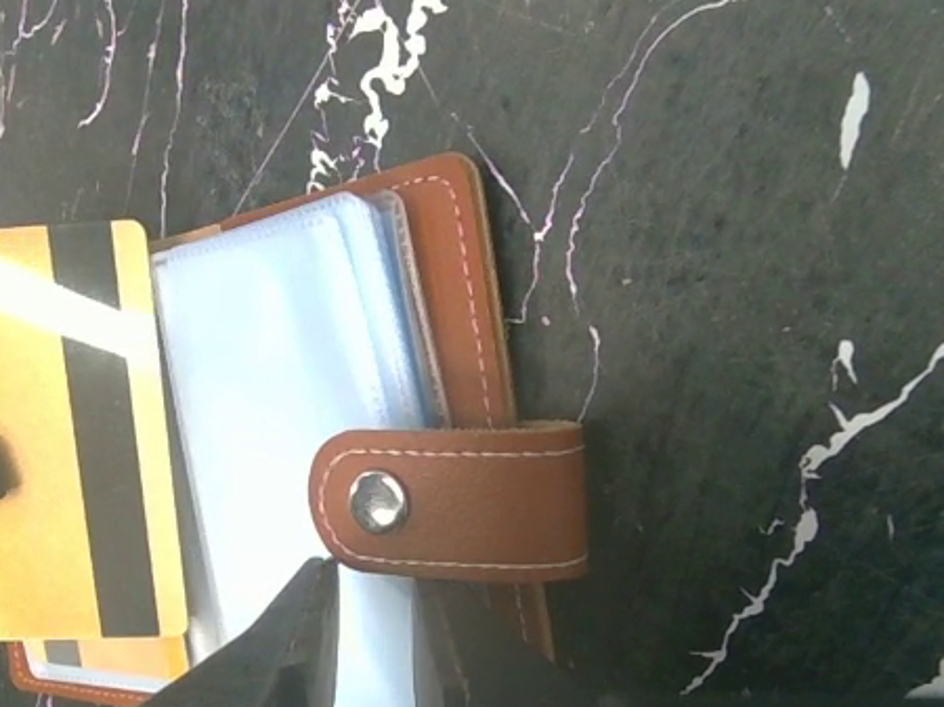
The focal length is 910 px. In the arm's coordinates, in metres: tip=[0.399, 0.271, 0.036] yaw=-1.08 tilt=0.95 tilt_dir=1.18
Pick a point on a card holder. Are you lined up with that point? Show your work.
Card holder: at (464, 240)
Where the gripper would land if it went straight down: (369, 555)
Gap right in the picture ≈ 0.018 m
Gap up in the picture ≈ 0.052 m
Picture right, in the arm's axes = (cos(yaw), sin(yaw)) = (cos(-1.08), sin(-1.08)) = (0.471, -0.882)
Picture up, in the arm's axes = (-sin(yaw), cos(yaw)) = (0.882, 0.471)
Move = gap right * picture right + gap up * picture up = 0.018 * (0.471, -0.882) + 0.052 * (0.882, 0.471) = (0.054, 0.009) m
Target = tip + move = (0.399, 0.271) + (0.054, 0.009) = (0.453, 0.280) m
Length of the move = sqrt(0.054^2 + 0.009^2) = 0.055 m
Lined up (within 0.02 m)? 0.055 >= 0.02, so no
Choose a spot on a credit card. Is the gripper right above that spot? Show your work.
Credit card: at (45, 429)
Where the gripper would land if it went straight down: (369, 555)
Gap right in the picture ≈ -0.071 m
Gap up in the picture ≈ 0.016 m
Picture right, in the arm's axes = (cos(yaw), sin(yaw)) = (cos(-1.08), sin(-1.08)) = (0.471, -0.882)
Picture up, in the arm's axes = (-sin(yaw), cos(yaw)) = (0.882, 0.471)
Move = gap right * picture right + gap up * picture up = -0.071 * (0.471, -0.882) + 0.016 * (0.882, 0.471) = (-0.019, 0.070) m
Target = tip + move = (0.399, 0.271) + (-0.019, 0.070) = (0.380, 0.341) m
Length of the move = sqrt((-0.019)^2 + 0.070^2) = 0.073 m
Lined up (within 0.02 m)? 0.073 >= 0.02, so no
